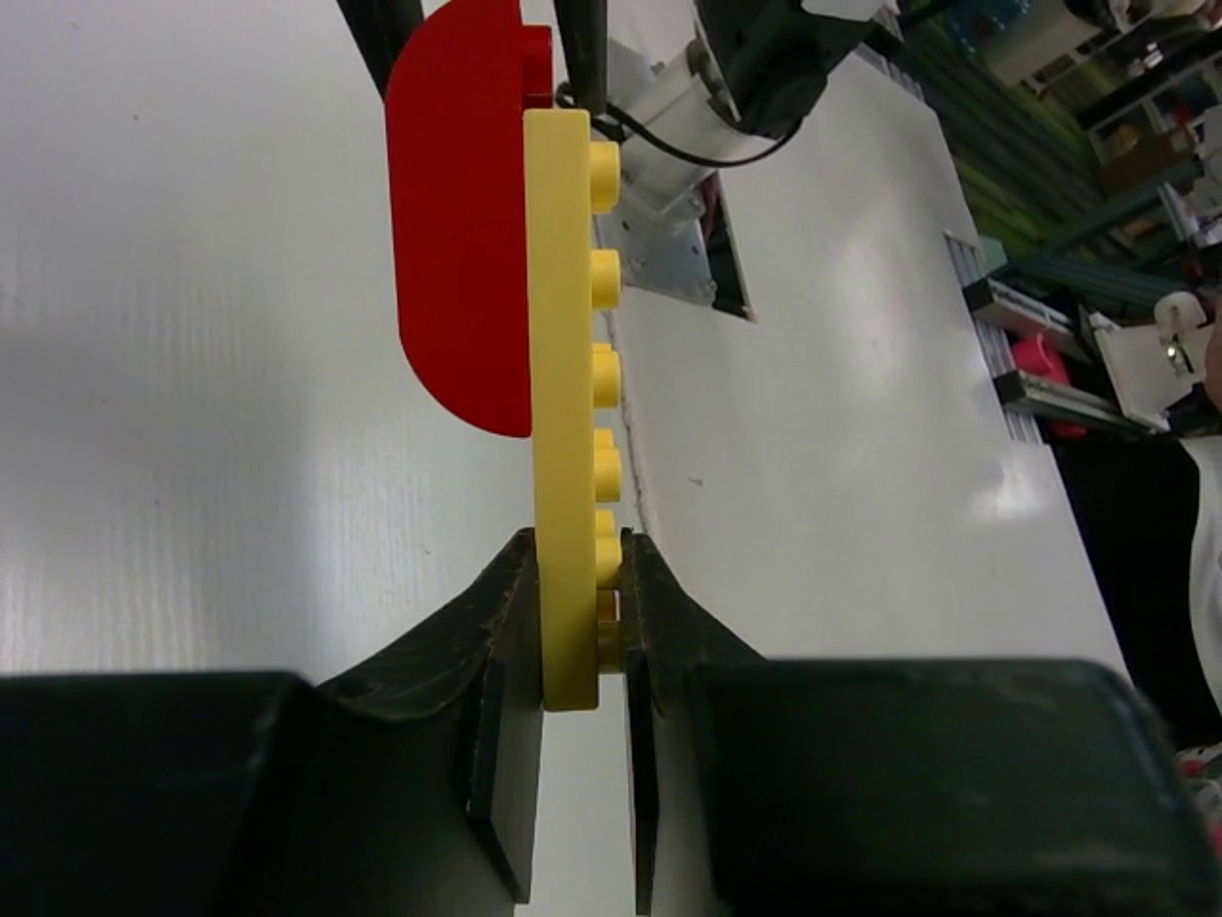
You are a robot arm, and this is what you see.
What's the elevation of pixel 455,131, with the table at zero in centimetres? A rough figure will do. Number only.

21

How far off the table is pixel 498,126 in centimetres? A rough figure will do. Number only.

21

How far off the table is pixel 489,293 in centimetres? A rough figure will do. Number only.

20

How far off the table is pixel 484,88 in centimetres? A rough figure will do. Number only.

21

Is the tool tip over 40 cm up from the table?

Nope

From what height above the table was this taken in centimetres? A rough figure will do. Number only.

28

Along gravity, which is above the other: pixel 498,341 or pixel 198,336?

pixel 498,341

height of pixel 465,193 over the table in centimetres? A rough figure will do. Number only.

20

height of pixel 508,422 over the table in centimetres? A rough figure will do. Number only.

19

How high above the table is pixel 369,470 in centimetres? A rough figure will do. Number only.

0

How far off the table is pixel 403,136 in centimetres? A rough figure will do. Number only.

20

